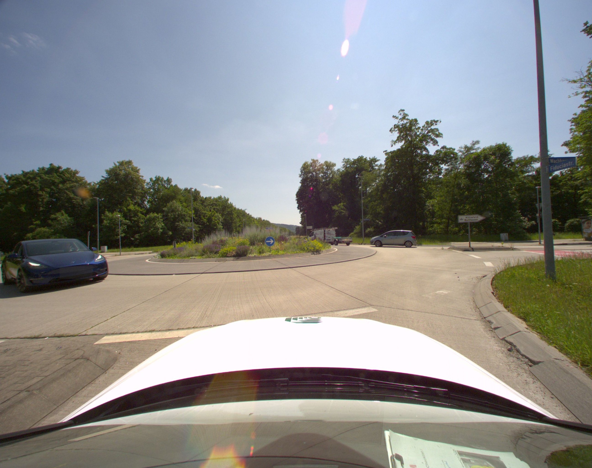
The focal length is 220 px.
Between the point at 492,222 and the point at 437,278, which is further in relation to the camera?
the point at 492,222

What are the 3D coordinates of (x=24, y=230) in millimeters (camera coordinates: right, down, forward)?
(-48976, -360, 39399)

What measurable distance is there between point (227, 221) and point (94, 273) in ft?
217

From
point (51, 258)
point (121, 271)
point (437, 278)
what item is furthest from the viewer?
point (121, 271)

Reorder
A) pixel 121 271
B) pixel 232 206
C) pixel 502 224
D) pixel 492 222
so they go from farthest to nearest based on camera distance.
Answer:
pixel 232 206, pixel 492 222, pixel 502 224, pixel 121 271

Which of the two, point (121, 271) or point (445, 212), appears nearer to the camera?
point (121, 271)

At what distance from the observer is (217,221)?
59.4 metres

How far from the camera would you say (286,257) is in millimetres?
12414

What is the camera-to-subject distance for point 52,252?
7990 mm

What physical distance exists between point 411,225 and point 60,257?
35.8 meters

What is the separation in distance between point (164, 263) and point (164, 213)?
39856mm

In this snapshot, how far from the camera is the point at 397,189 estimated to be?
3568 cm

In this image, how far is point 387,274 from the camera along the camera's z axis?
763 cm

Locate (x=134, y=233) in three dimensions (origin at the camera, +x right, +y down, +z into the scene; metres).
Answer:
(-33.26, 0.09, 44.40)

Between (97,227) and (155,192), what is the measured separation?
14144 mm

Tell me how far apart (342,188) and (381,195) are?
23.5m

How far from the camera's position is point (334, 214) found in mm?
53562

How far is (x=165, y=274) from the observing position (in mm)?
8491

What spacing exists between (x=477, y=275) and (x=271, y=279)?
21.5ft

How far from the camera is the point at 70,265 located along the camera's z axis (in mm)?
7228

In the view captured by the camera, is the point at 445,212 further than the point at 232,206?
No

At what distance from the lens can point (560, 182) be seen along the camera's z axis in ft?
125

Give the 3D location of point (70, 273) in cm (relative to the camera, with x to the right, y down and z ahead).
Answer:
(-743, 132, 717)
